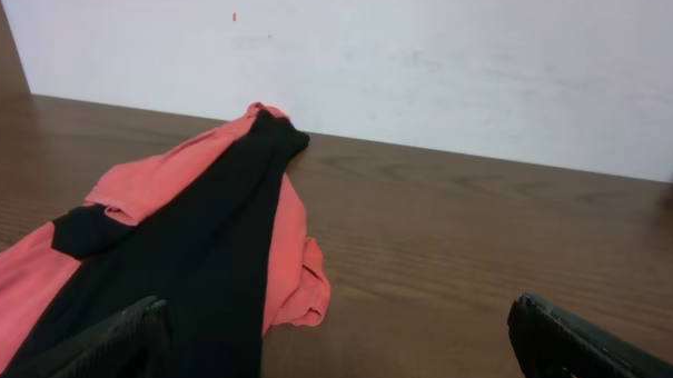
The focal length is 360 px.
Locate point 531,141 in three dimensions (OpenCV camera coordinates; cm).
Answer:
(33.0, -8.0, 60.4)

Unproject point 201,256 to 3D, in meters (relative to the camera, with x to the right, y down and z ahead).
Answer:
(-0.112, 0.056, 0.302)

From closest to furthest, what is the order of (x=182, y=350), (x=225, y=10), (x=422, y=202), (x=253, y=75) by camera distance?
(x=182, y=350) < (x=422, y=202) < (x=225, y=10) < (x=253, y=75)

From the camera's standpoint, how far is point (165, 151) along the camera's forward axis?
0.501 metres

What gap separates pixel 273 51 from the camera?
546 mm

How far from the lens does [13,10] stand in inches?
21.40

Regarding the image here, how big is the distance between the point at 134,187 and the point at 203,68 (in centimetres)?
28.4

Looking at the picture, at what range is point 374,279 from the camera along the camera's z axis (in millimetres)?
341

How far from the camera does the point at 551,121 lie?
1.910 feet

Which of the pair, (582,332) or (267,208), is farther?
(267,208)

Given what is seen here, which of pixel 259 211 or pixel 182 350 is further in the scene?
pixel 259 211

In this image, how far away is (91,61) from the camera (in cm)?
57.6

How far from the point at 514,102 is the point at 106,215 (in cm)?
56.9

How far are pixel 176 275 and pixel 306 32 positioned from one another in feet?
1.290

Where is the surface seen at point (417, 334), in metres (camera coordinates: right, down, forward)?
(0.067, 0.119, 0.295)

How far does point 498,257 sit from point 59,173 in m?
0.512

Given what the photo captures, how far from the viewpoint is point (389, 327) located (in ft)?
0.975

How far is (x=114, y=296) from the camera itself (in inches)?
10.40

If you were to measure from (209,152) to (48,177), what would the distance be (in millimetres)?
190

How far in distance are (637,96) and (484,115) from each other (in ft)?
0.772

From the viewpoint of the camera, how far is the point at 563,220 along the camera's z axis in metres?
0.473

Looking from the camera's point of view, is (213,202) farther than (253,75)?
No

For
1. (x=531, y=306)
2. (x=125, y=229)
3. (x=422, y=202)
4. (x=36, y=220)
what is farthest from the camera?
(x=422, y=202)
